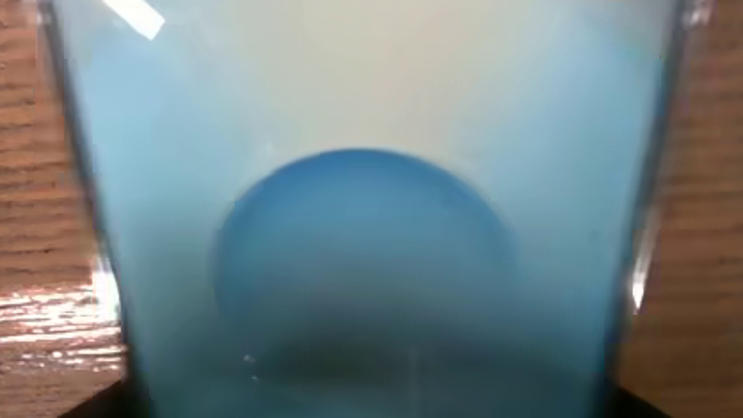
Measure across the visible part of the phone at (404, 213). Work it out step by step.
Real size ≈ 7.4 cm
Endpoints: (93, 213), (649, 213)
Size in pixels = 649 - 93 = 556 px
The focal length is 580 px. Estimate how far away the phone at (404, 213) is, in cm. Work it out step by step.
Depth = focal length * real size / size in pixels = 580 * 7.4 / 556 = 7.7 cm
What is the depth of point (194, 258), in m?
0.076
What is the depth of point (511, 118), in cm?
6.7
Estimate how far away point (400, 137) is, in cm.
6.9
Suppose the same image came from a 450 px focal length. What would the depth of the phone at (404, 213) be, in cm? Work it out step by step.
Depth = focal length * real size / size in pixels = 450 * 7.4 / 556 = 6.0 cm
